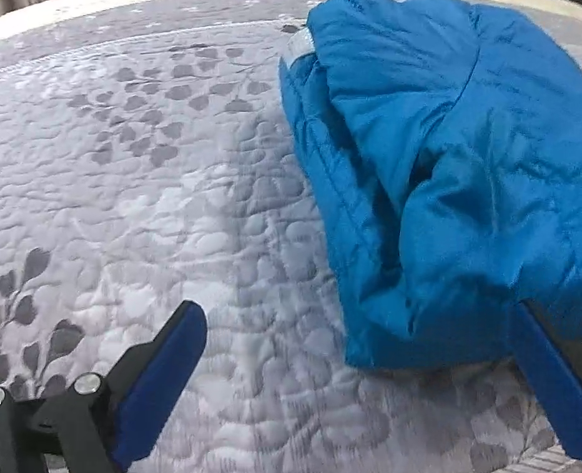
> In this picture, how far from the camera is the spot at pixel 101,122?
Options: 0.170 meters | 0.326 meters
0.326 meters
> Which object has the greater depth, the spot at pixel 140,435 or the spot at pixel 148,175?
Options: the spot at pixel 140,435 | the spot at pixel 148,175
the spot at pixel 148,175
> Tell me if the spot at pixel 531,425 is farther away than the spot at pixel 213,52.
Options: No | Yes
No
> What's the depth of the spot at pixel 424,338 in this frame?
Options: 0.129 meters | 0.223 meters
0.129 meters
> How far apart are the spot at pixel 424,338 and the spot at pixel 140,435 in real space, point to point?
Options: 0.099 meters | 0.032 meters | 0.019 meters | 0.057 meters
0.099 meters
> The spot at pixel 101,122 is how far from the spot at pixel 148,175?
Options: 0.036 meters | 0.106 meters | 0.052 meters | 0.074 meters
0.106 meters
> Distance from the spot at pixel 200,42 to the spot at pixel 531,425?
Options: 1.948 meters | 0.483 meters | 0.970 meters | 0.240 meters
0.483 meters
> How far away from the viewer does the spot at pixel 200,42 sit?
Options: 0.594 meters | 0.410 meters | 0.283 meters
0.410 meters
